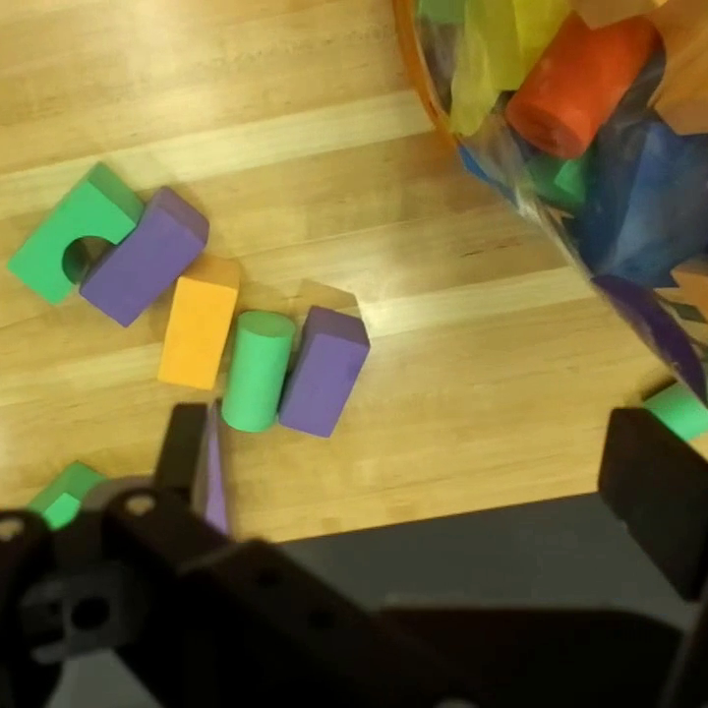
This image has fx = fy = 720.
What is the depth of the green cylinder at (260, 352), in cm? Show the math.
Physical size ≈ 8.1 cm
Endpoints: (246, 431), (269, 310)
Size in pixels = √((269 − 246)² + (431 − 310)²) = 123 px
Depth = focal length × physical size ÷ size in pixels = 720 × 8.1 ÷ 123 = 47.4 cm
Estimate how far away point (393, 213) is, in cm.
45.0
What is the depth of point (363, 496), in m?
0.559
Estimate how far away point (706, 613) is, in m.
0.085
